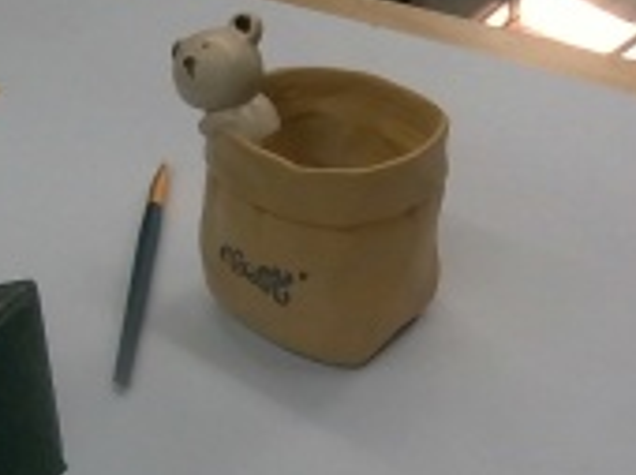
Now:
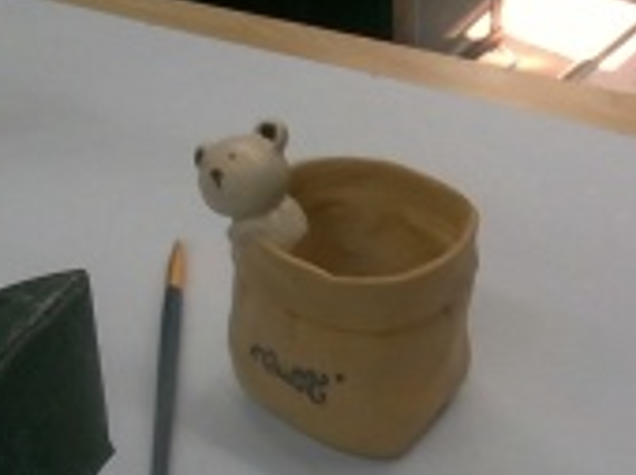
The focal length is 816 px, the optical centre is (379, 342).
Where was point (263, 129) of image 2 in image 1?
[238, 20]
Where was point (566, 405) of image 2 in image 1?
[534, 329]
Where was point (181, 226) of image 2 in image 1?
[168, 149]
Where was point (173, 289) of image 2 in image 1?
[155, 206]
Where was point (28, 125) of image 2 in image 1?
[26, 54]
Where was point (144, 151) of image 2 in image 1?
[138, 83]
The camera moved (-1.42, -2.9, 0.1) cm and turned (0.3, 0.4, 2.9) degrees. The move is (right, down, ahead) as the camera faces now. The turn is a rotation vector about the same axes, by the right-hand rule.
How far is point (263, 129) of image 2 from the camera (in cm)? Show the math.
Match in image 1: (238, 20)
Lens distortion: small
Without the rotation = (238, 20) rotated by (-0.3, -0.4, -2.9) degrees = (216, 32)
Shift in y = 32 - 129 = -97 px
Pixels from centre = 32 - 342 = -310 px
Depth = (focal length · move down - pixels from centre · move ahead) / shift = (816 · (-2.9) - (-310) · 0.1) / (-97) = (-2366.4 - (-31)) / (-97) = -2335.4 / (-97) = 24.1 cm
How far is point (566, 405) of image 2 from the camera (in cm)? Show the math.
Match in image 1: (534, 329)
Lens distortion: small
Without the rotation = (534, 329) rotated by (-0.3, -0.4, -2.9) degrees = (527, 326)
Shift in y = 326 - 405 = -79 px
Pixels from centre = 326 - 342 = -16 px
Depth = (focal length · move down - pixels from centre · move ahead) / shift = (816 · (-2.9) - (-16) · 0.1) / (-79) = (-2366.4 - (-1.6)) / (-79) = -2364.8 / (-79) = 29.9 cm
